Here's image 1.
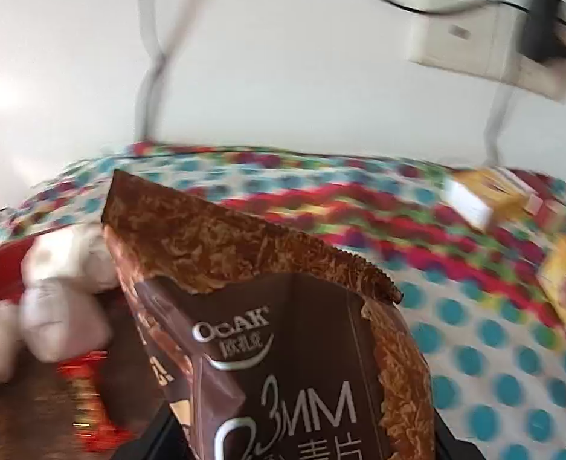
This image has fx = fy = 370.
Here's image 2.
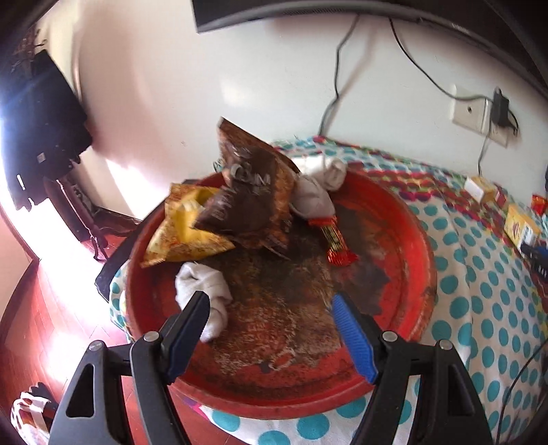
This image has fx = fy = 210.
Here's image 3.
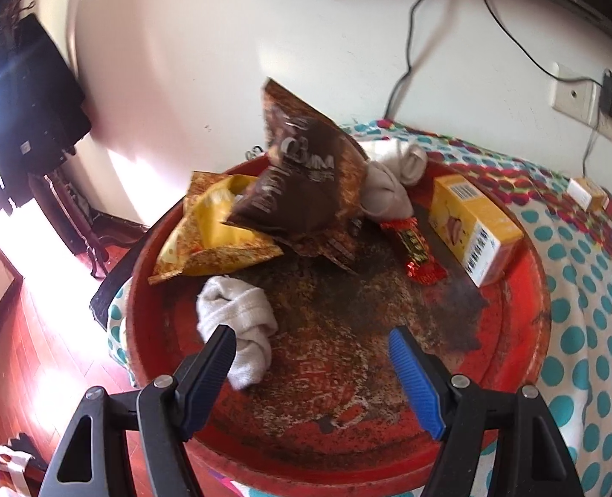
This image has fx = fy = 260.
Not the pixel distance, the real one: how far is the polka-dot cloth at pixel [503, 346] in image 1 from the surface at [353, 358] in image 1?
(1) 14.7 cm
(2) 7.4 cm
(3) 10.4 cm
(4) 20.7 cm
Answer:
4
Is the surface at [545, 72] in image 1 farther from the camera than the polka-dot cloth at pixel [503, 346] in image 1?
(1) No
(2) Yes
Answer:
2
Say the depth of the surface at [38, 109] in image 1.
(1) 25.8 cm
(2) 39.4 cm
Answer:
2
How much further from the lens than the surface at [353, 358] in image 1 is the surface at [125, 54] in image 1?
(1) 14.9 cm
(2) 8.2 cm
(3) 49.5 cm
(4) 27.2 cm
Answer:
4
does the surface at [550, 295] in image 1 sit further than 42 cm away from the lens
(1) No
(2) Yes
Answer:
1
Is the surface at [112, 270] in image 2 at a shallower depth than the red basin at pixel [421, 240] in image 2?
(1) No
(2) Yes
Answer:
1
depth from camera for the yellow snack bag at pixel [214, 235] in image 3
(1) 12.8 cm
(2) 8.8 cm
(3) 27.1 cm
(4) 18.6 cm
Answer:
4
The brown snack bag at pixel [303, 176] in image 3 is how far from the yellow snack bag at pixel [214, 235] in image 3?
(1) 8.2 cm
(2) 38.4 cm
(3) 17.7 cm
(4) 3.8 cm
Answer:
1
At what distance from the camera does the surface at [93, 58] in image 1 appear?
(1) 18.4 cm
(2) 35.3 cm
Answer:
2
